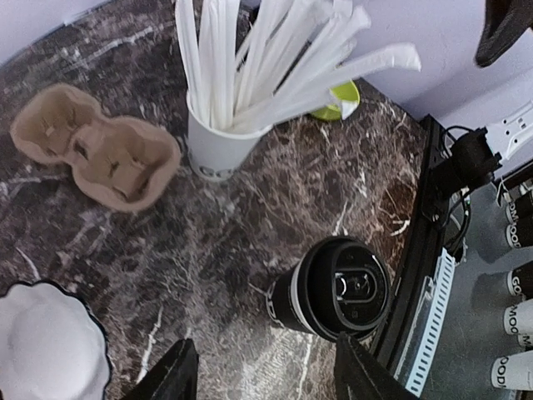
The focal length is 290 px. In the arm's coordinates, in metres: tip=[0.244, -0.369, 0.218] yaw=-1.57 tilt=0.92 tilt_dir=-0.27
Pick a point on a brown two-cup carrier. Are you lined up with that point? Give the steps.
Brown two-cup carrier: pixel (122, 158)
Spot straight below the gripper: (200, 338)
Error right in the image ≈ -0.109 m
Error up in the image ≈ 0.192 m
Image right, in the arm's axes = (cos(yaw), sin(yaw)) = (cos(-1.57), sin(-1.57)) = (0.001, -1.000)
Image up, in the arm's axes = (-sin(yaw), cos(yaw)) = (1.000, 0.001)
Move = error right · image right + error up · image up = -0.109 · (0.001, -1.000) + 0.192 · (1.000, 0.001) = (0.192, 0.109) m
Goal = tip + move = (0.244, -0.369) + (0.192, 0.109) = (0.436, -0.260) m
Length of the move = √(0.192² + 0.109²) = 0.221 m
Lined up (within 0.02 m)? 0.221 ≥ 0.02, so no
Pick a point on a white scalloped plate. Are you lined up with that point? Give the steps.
White scalloped plate: pixel (52, 343)
Spot straight below the gripper: (200, 338)
Error right in the image ≈ -0.152 m
Error up in the image ≈ -0.025 m
Image right, in the arm's axes = (cos(yaw), sin(yaw)) = (cos(-1.57), sin(-1.57)) = (0.001, -1.000)
Image up, in the arm's axes = (-sin(yaw), cos(yaw)) = (1.000, 0.001)
Move = error right · image right + error up · image up = -0.152 · (0.001, -1.000) + (-0.025) · (1.000, 0.001) = (-0.025, 0.152) m
Goal = tip + move = (0.244, -0.369) + (-0.025, 0.152) = (0.219, -0.217) m
Length of the move = √((-0.025)² + 0.152²) = 0.154 m
Lined up (within 0.02 m)? 0.154 ≥ 0.02, so no
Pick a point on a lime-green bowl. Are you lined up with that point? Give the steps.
Lime-green bowl: pixel (351, 93)
Spot straight below the gripper: (200, 338)
Error right in the image ≈ 0.209 m
Error up in the image ≈ 0.360 m
Image right, in the arm's axes = (cos(yaw), sin(yaw)) = (cos(-1.57), sin(-1.57)) = (0.001, -1.000)
Image up, in the arm's axes = (-sin(yaw), cos(yaw)) = (1.000, 0.001)
Move = error right · image right + error up · image up = 0.209 · (0.001, -1.000) + 0.360 · (1.000, 0.001) = (0.360, -0.209) m
Goal = tip + move = (0.244, -0.369) + (0.360, -0.209) = (0.604, -0.578) m
Length of the move = √(0.360² + (-0.209)²) = 0.416 m
Lined up (within 0.02 m)? 0.416 ≥ 0.02, so no
